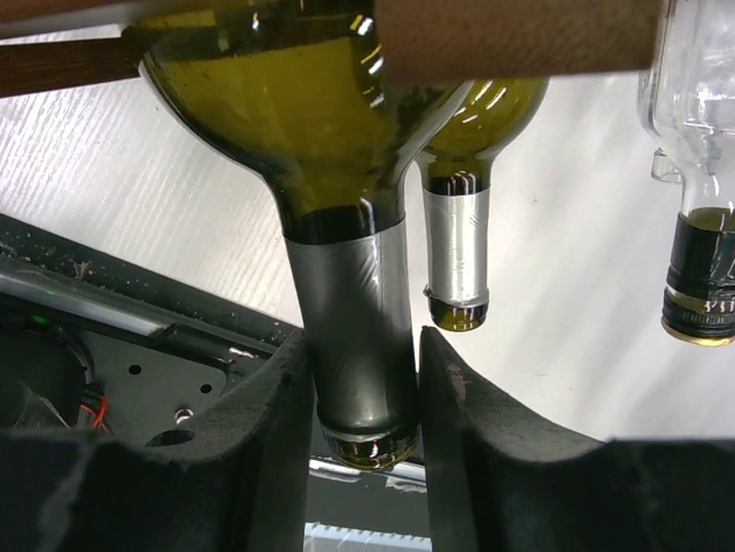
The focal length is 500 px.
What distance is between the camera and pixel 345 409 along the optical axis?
12.4cm

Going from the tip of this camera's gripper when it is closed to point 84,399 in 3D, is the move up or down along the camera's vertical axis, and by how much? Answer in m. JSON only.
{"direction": "down", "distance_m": 0.046}

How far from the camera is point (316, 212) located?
4.06 inches

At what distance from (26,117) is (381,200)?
194 mm

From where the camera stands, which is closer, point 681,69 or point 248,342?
point 681,69

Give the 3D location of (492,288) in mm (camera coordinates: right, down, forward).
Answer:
(88, 9, 348)

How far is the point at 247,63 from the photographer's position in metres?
0.080

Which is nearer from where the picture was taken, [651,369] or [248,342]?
[248,342]

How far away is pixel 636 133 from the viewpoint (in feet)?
1.126

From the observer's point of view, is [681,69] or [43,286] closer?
[681,69]

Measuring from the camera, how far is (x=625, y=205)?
0.365m

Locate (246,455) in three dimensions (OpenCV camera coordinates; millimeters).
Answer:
(-16, 23, 64)

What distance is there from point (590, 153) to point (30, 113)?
0.322 m

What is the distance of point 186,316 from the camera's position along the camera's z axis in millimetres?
276

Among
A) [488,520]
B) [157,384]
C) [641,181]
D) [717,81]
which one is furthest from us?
[641,181]

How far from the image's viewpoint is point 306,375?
0.378 feet

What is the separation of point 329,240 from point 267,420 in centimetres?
4.0

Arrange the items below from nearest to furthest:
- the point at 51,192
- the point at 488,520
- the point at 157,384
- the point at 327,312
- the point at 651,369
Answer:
the point at 488,520
the point at 327,312
the point at 51,192
the point at 157,384
the point at 651,369

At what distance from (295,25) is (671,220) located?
1.321ft

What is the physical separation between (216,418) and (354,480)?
30.8 centimetres

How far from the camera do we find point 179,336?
27.7cm

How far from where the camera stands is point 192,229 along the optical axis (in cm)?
25.9

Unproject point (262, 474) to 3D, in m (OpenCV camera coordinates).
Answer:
(-0.015, 0.028, 0.071)

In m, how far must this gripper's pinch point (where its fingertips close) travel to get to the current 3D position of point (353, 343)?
0.033

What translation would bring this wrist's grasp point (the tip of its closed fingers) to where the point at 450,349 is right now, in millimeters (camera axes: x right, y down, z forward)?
(20, -1, -28)

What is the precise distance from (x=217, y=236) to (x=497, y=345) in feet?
0.724

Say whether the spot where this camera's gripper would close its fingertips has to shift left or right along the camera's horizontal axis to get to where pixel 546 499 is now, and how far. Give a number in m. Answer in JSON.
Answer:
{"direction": "right", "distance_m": 0.017}
